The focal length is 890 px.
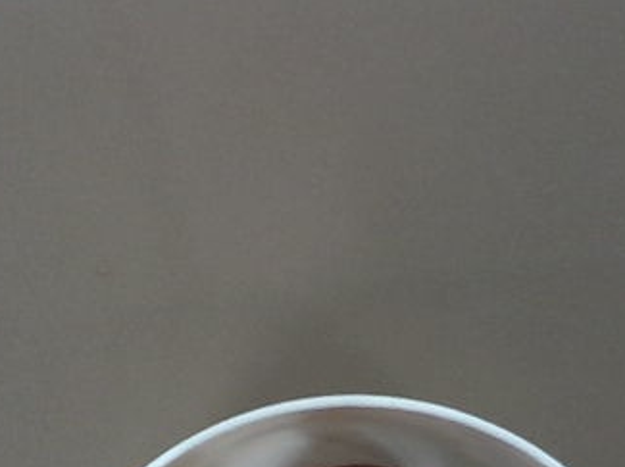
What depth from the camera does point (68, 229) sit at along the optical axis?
20.8 cm

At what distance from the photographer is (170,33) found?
21.0 cm

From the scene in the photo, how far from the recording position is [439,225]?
20.9cm

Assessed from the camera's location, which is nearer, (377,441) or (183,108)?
(377,441)

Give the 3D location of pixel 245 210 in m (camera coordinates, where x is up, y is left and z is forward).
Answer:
(0.005, 0.016, 0.209)

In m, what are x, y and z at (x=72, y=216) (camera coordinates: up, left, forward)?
(0.004, 0.056, 0.208)

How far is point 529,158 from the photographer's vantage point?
21.0cm

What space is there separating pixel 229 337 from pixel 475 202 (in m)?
0.065

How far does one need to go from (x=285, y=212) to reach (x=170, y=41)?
49mm

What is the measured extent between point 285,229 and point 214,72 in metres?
0.041

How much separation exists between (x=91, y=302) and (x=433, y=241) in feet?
0.267

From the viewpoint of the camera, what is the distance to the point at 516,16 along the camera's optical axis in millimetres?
211

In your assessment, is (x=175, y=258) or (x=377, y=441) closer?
(x=377, y=441)

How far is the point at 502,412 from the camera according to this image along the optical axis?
0.681ft

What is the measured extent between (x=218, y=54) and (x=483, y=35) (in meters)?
0.062

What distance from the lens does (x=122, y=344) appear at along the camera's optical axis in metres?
0.207

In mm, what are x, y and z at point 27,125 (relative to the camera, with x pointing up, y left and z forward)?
(25, 67, 208)

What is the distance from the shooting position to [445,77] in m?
0.210

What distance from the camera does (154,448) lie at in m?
0.206

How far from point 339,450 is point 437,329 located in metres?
0.039

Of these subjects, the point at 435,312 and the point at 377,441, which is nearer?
the point at 377,441
